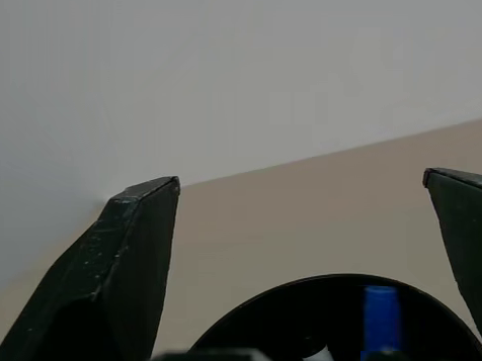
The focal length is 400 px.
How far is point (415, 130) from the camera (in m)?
0.556
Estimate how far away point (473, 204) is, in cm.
8.1
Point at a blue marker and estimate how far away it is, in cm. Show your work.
Pixel: (380, 317)
Endpoints: (363, 323), (400, 325)
Apparent span = sqrt((400 - 363)**2 + (325 - 323)**2) = 37 px
Physical span ~ 1.9 cm
Depth = focal length * physical span / apparent span = 400 * 1.9 / 37 = 20.5 cm
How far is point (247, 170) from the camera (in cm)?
62.1
